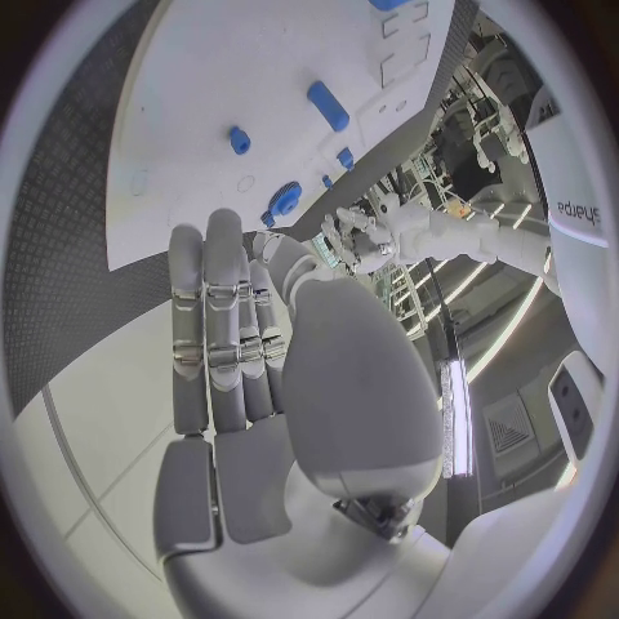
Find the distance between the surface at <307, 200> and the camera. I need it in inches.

About 13.2 in.

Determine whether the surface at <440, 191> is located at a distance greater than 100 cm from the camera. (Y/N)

Y.

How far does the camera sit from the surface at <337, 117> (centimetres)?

About 10.0 cm.

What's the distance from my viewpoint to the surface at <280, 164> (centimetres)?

About 18.2 cm.

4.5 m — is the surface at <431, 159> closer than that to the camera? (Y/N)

Y.

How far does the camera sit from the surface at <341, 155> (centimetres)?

About 22.7 cm.

